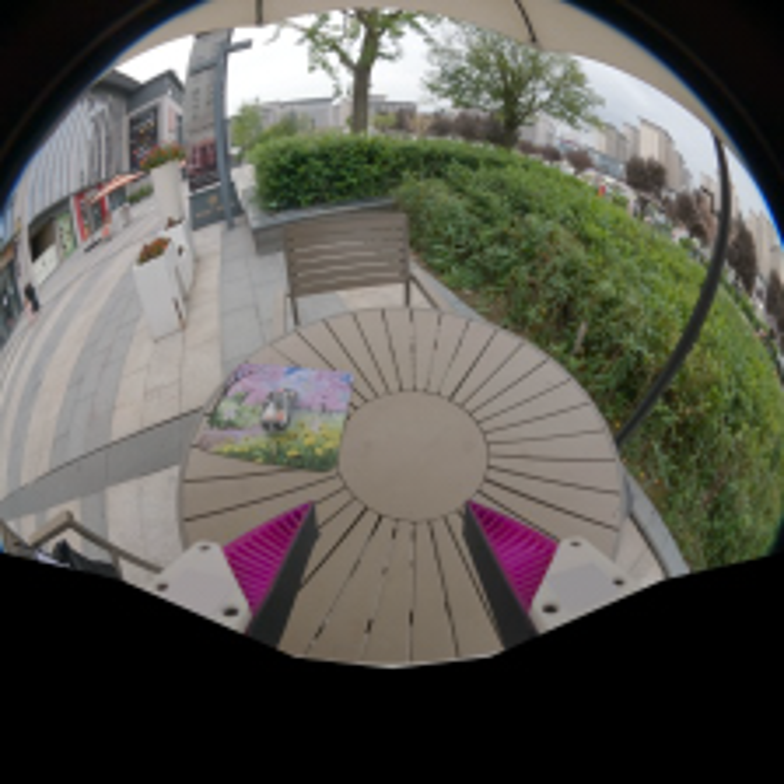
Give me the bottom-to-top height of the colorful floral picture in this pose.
roughly 0.034 m

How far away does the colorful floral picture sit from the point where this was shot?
roughly 0.495 m

